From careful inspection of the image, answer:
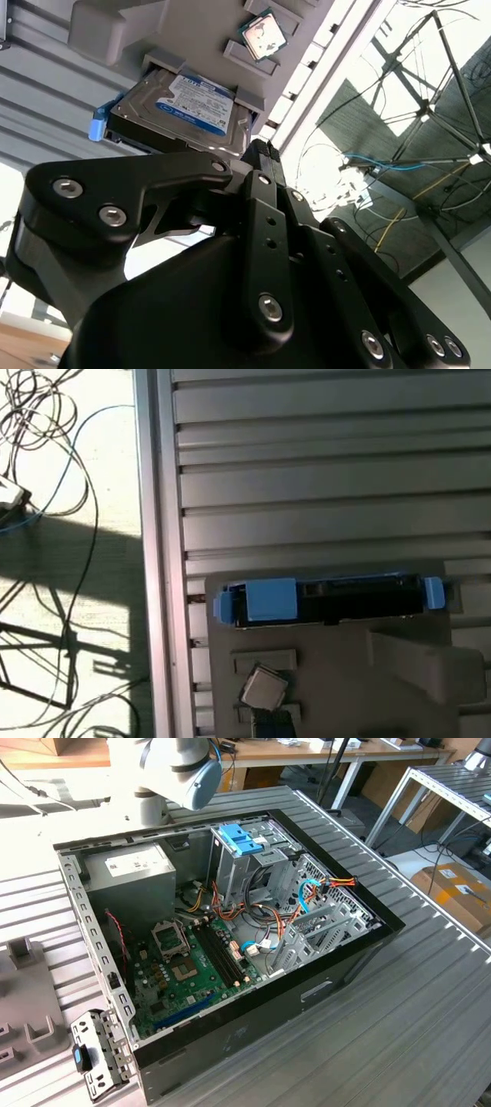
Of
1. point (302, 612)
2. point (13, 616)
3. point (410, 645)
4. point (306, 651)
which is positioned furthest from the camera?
point (13, 616)

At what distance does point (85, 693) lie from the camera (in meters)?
1.170

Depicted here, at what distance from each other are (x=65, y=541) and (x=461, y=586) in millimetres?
1118

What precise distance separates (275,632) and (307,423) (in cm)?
19.6

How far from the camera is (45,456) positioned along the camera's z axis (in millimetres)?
1219

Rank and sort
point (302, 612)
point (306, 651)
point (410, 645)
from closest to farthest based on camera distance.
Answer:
1. point (302, 612)
2. point (410, 645)
3. point (306, 651)

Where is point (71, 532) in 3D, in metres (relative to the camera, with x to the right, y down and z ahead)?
(-0.521, -0.064, 1.207)

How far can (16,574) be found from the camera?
46.85 inches

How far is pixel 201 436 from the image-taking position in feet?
1.243

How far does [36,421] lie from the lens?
1224 mm

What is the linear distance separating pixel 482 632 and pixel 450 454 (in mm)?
168

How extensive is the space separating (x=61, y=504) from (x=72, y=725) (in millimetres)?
663

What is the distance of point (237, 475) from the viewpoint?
37.6 centimetres

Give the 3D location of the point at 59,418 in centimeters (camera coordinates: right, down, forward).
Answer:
(-56.3, -40.8, 122.9)

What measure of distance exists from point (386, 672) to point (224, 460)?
24.2 cm

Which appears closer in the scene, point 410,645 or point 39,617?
point 410,645

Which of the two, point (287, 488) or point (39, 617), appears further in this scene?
point (39, 617)

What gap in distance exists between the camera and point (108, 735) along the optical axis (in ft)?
3.819

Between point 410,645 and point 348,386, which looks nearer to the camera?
point 410,645

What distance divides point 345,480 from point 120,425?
103.0 cm

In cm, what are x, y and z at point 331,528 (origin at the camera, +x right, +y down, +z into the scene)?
(8.0, -2.2, 37.4)

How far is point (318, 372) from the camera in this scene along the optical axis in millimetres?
386

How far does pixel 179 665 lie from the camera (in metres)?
0.360
